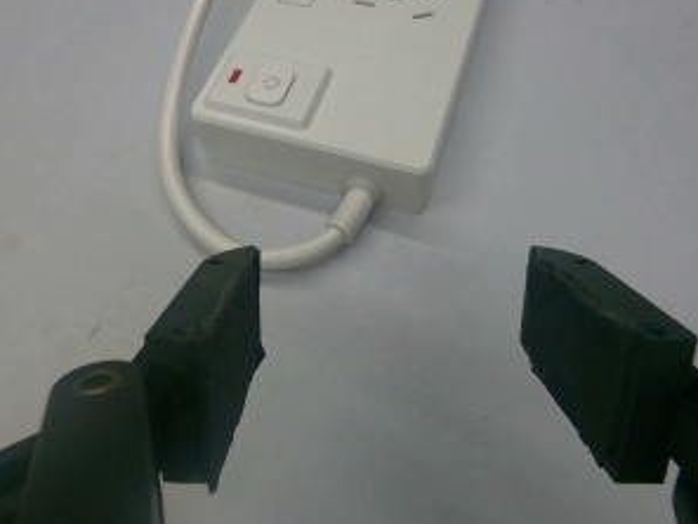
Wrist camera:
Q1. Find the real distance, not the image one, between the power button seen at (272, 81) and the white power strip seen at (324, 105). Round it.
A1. 0.02m

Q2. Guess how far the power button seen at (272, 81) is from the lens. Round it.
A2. 0.18m

